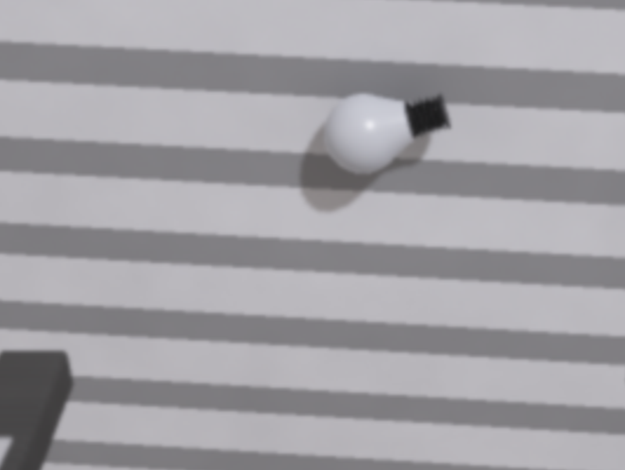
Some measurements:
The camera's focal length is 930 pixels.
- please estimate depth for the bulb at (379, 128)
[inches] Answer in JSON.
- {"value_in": 10.8}
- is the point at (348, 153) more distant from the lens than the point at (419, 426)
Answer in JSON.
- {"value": false}
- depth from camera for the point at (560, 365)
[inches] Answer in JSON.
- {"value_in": 13.6}
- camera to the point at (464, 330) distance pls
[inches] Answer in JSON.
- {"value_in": 13.3}
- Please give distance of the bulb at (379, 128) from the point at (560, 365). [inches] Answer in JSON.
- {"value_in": 5.0}
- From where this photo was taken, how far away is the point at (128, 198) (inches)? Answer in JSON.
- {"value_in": 12.5}
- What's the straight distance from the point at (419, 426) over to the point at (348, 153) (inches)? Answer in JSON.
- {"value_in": 5.3}
